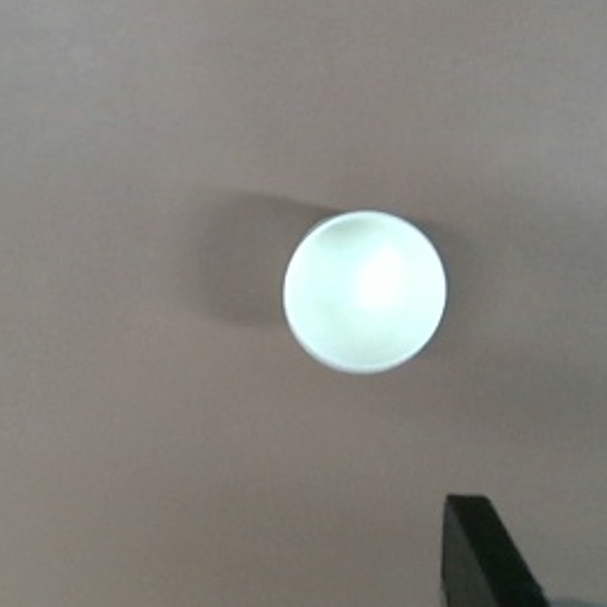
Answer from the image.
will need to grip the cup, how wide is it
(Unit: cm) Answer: 7.7 centimeters.
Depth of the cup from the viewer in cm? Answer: 43.3 centimeters.
